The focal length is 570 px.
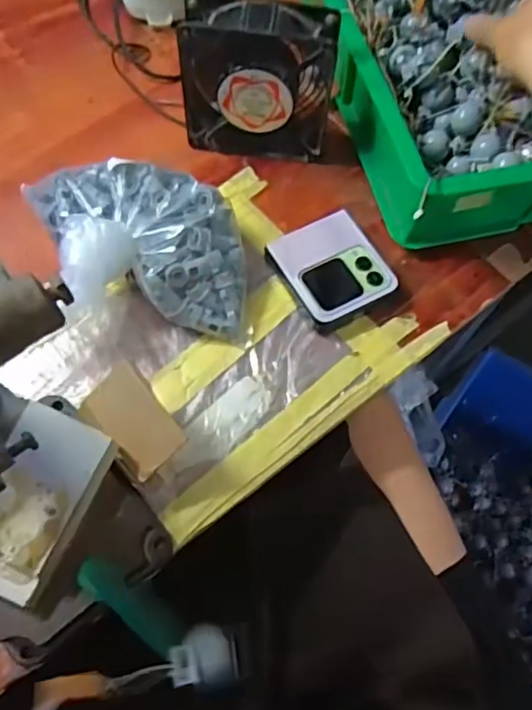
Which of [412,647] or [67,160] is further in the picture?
[67,160]

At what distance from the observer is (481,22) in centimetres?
46.4

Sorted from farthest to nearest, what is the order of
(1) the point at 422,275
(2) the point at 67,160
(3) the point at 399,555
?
1. (2) the point at 67,160
2. (1) the point at 422,275
3. (3) the point at 399,555

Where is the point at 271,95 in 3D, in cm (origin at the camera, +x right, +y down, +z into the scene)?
(0.4, -21.5, 48.6)

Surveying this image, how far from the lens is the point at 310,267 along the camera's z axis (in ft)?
1.522

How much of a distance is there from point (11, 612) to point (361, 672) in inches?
9.82

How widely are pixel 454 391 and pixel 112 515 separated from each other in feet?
2.208

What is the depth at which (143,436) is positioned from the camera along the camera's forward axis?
0.378m

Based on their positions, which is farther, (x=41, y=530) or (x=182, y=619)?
(x=182, y=619)

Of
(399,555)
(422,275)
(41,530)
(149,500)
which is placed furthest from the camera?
(422,275)

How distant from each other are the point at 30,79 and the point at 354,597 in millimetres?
579

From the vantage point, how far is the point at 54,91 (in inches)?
23.01

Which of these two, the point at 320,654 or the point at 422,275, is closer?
the point at 320,654

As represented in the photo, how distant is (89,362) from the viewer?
0.446 m

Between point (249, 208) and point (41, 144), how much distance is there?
0.214 meters

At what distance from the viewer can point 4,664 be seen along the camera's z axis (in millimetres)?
350

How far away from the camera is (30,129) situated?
0.561 meters

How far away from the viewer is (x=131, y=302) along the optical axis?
457 millimetres

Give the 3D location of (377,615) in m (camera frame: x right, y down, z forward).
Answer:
(0.084, 0.196, 0.426)

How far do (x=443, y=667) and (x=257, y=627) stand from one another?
0.138m

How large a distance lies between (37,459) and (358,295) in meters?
0.266

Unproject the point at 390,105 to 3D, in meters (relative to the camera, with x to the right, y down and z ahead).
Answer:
(0.097, -0.195, 0.459)

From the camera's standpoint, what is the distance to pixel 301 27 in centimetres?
46.7
